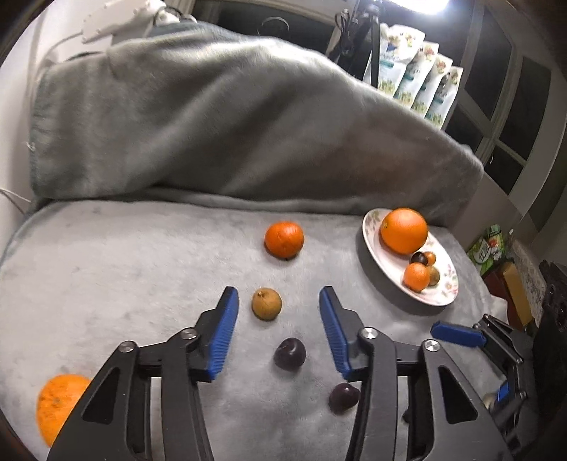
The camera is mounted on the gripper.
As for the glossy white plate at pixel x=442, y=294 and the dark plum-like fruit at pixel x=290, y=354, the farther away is the glossy white plate.
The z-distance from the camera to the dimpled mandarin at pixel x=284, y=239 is 8.5 inches.
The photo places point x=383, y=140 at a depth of 9.9 inches.
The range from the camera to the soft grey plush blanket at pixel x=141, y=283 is 6.4 inches.
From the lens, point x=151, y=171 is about 8.2 inches away.
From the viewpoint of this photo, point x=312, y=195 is 11.9 inches away.
